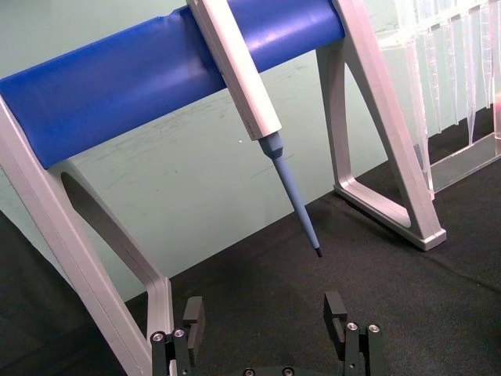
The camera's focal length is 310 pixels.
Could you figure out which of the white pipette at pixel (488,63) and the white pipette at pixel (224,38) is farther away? The white pipette at pixel (488,63).
